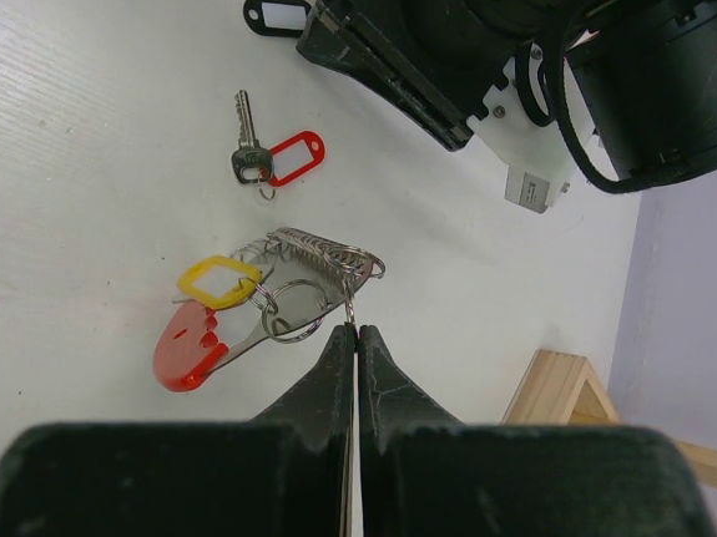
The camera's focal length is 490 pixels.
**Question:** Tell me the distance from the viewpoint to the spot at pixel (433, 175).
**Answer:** 38.1 centimeters

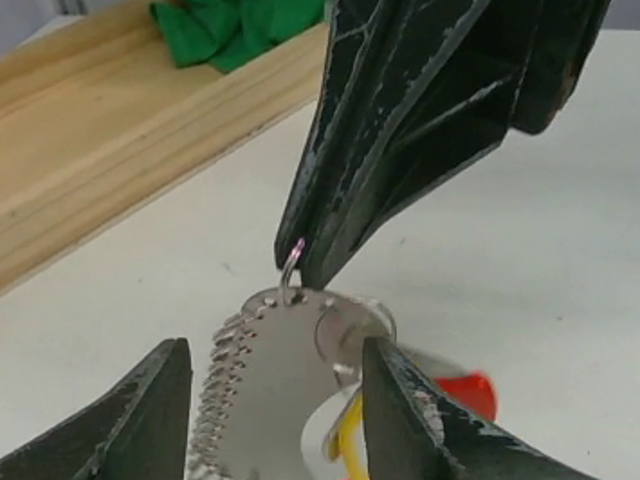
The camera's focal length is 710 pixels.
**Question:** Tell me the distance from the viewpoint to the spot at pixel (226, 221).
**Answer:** 48.8 centimeters

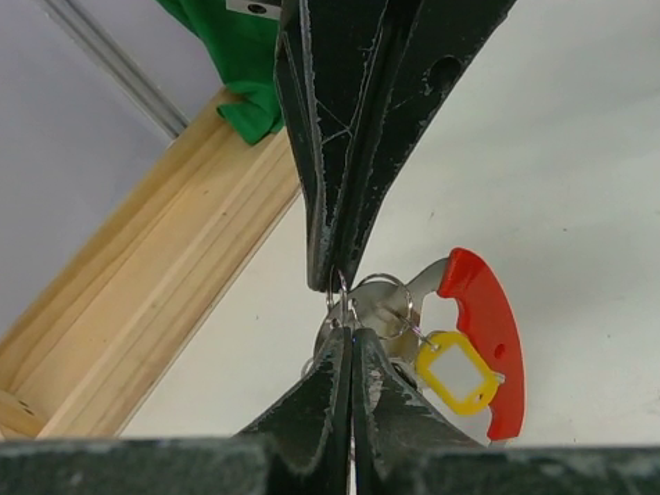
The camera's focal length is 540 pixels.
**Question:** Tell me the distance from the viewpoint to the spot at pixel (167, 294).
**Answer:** 47.6 centimeters

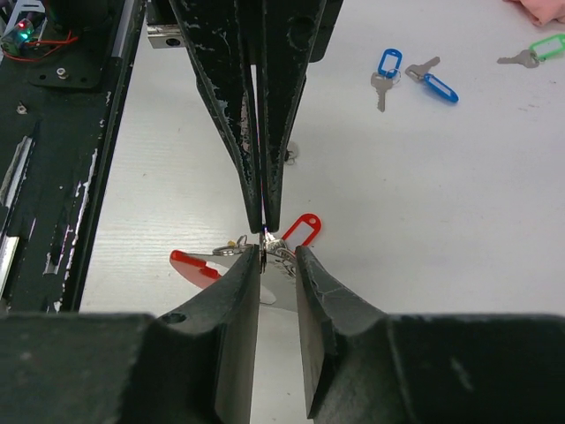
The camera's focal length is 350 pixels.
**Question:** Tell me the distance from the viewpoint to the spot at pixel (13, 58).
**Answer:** 35.2 centimeters

